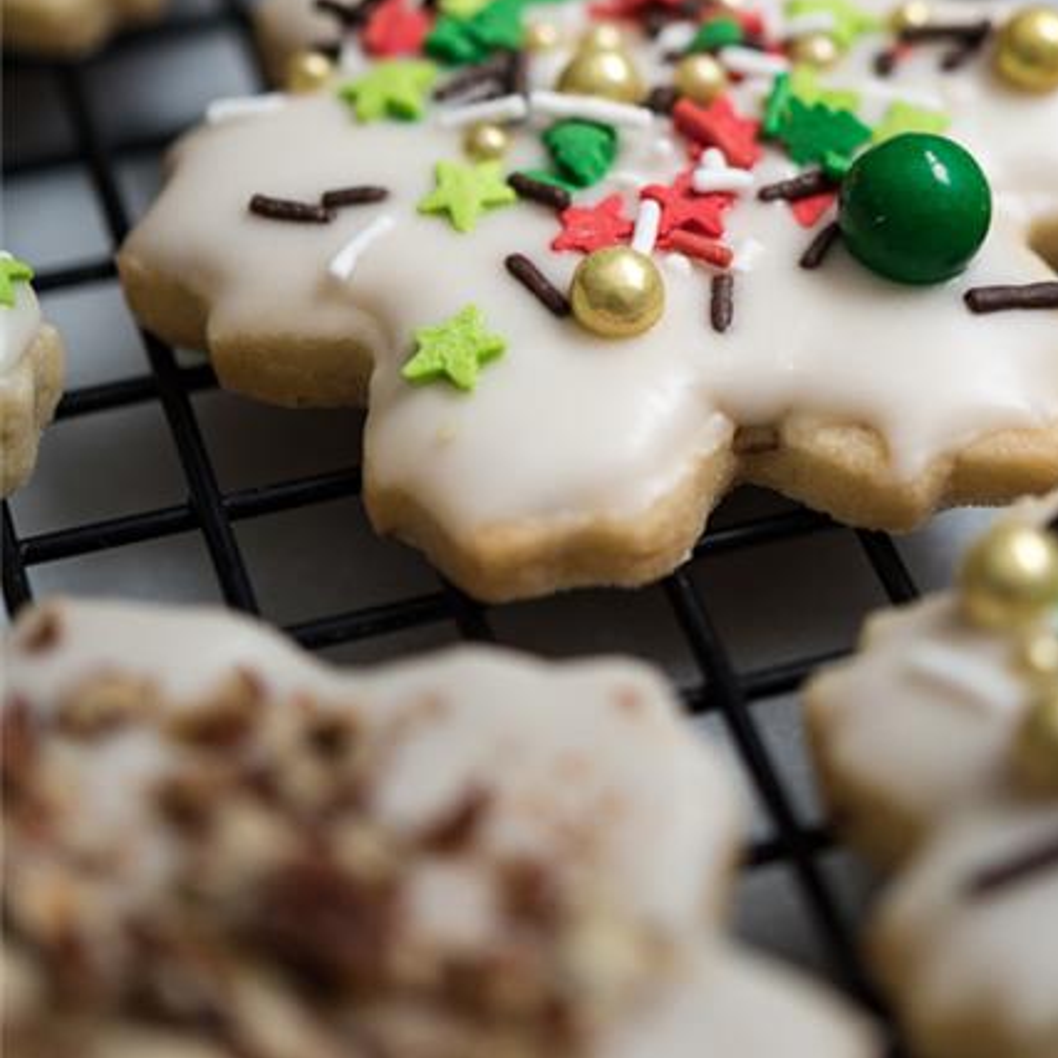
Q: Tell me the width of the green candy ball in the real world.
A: The real-world width of the green candy ball is close to 1.0 cm.
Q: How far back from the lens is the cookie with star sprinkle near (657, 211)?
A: The distance between the lens and the cookie with star sprinkle near (657, 211) is 27.9 cm.
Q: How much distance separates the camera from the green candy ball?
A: In this image, the depth of the green candy ball is roughly 27.2 cm.
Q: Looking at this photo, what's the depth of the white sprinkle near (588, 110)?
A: The white sprinkle near (588, 110) sits 28.7 cm from the camera.
